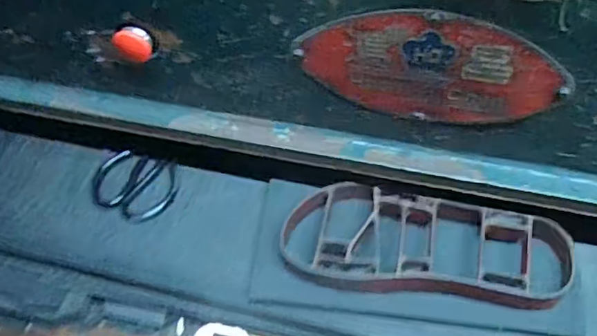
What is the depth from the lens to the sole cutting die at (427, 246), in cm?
58.0
